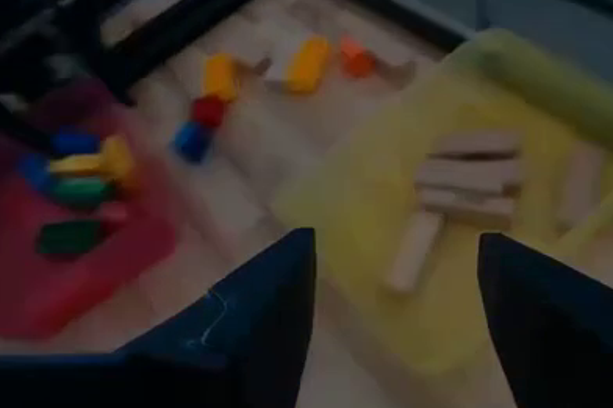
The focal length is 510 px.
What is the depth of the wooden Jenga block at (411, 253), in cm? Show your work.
Physical size ≈ 7.1 cm
Opposite edges: (395, 291), (429, 212)
Apparent size = √((429 − 395)² + (291 − 212)²) = 86 px
Depth = focal length × physical size / apparent size = 510 × 7.1 / 86 = 42.1 cm
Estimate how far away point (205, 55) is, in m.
0.655
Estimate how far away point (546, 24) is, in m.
1.717
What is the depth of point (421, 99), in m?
0.456
